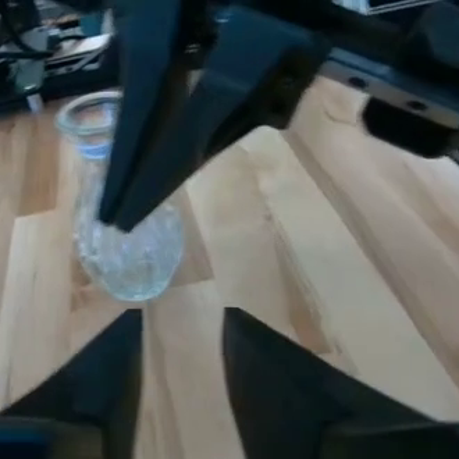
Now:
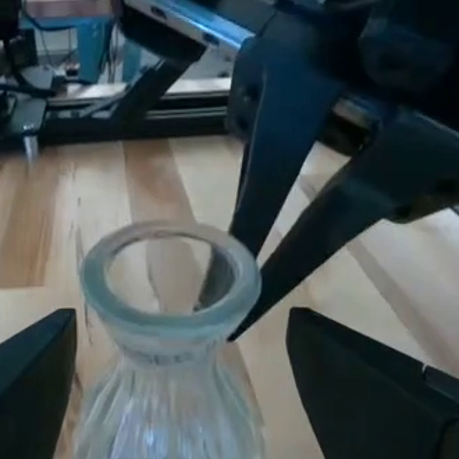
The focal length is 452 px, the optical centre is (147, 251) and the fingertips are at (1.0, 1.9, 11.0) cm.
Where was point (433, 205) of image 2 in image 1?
[291, 91]
